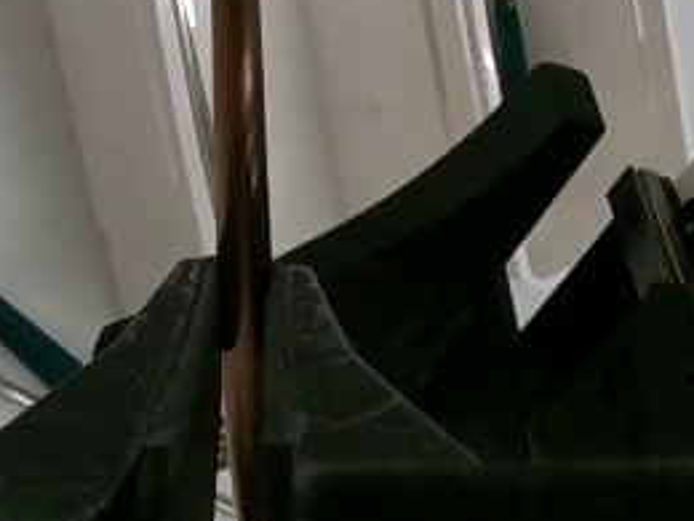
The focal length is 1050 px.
The depth of the copper fork at pixel (241,132) is 13.2 cm.
Ranking the spot at pixel (569,482) and the spot at pixel (356,420) by depth, the farther comes out as the spot at pixel (356,420).
For the spot at pixel (663,223) versus the spot at pixel (281,311), the deeper object is the spot at pixel (663,223).
From the spot at pixel (569,482) to the copper fork at pixel (241,132) it is 10.3 cm.
